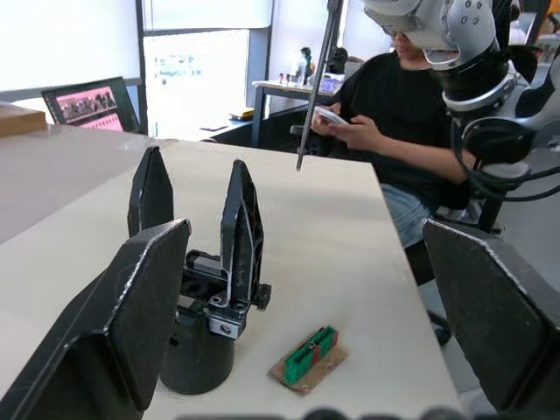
Input: I want to know how far the small green-and-red block at 324,340 is from the camera. No need to be exact.
Output: 232 mm
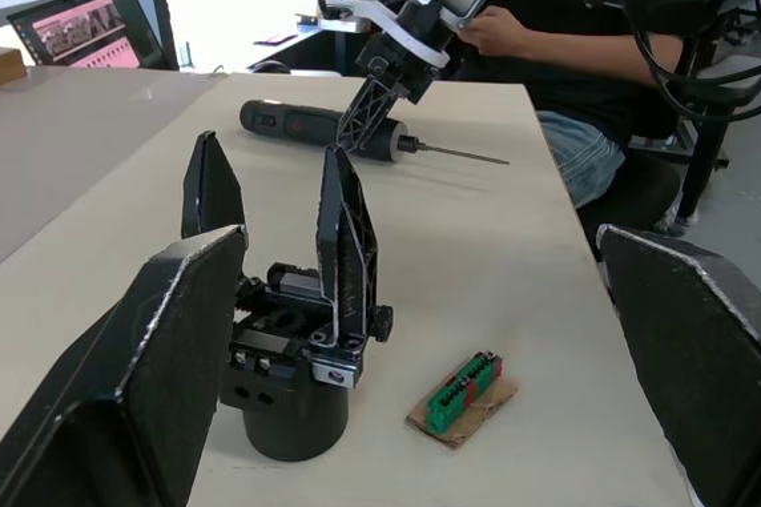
Input: I want to know how far the screwdriver at 272,119 is from the camera. No need to be exact.
Output: 487 mm
